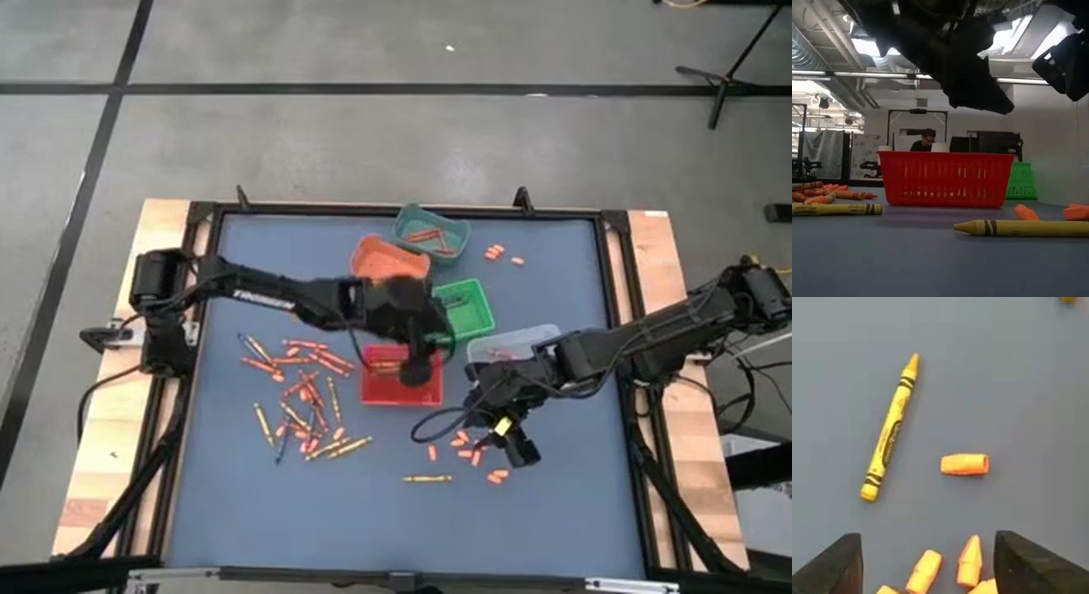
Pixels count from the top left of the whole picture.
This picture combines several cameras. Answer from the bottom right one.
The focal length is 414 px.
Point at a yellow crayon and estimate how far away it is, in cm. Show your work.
Location: (890, 428)
Edge pixels: (866, 501), (916, 354)
Apparent size = sqrt((916 - 866)^2 + (501 - 354)^2) = 155 px
Real size ≈ 9.1 cm
Depth = focal length * real size / apparent size = 414 * 9.1 / 155 = 24.3 cm
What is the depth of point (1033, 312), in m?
0.24
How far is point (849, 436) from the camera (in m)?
0.24
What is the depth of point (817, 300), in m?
0.27
